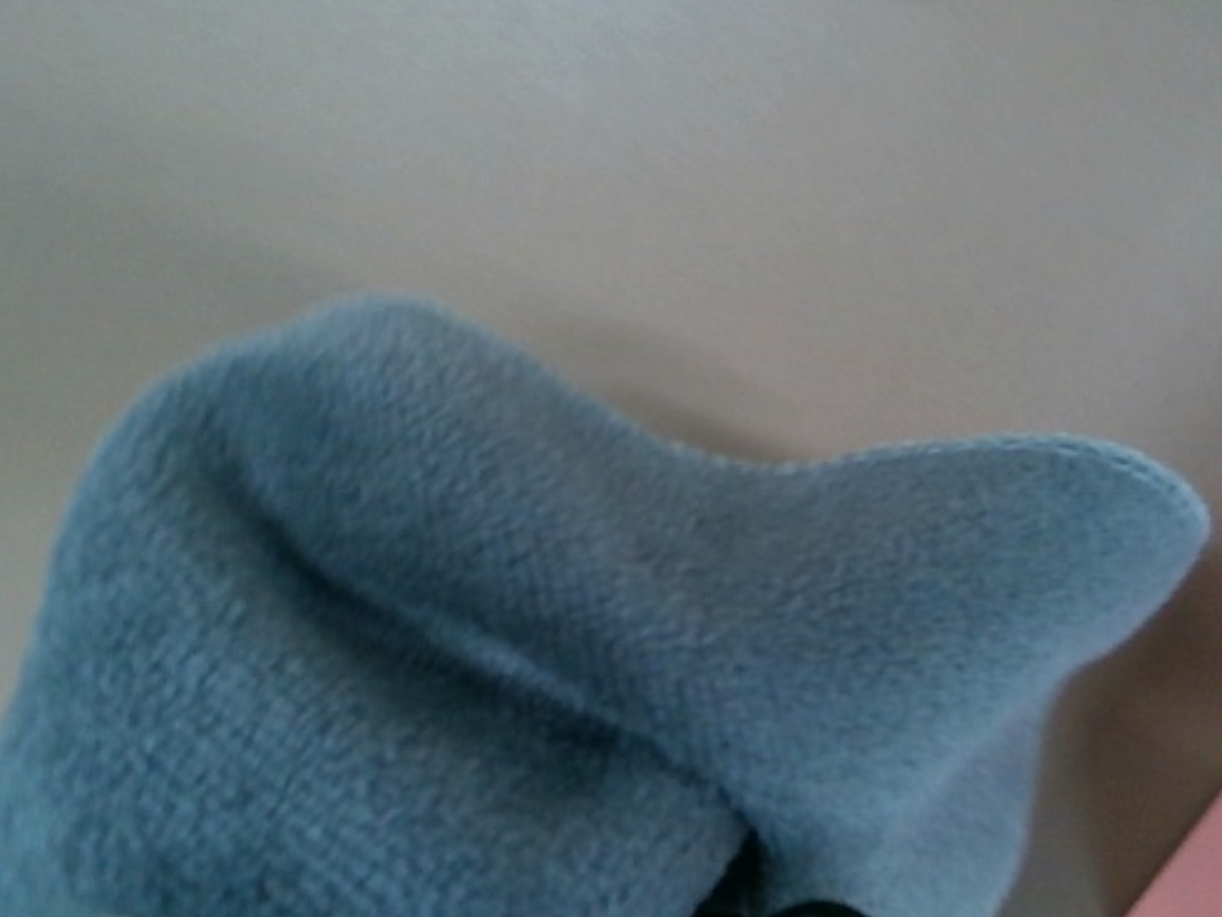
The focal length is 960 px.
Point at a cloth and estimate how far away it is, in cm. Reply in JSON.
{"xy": [428, 672], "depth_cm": 10.7}
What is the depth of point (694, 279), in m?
0.320
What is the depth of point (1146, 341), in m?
0.306
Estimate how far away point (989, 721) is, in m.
0.113
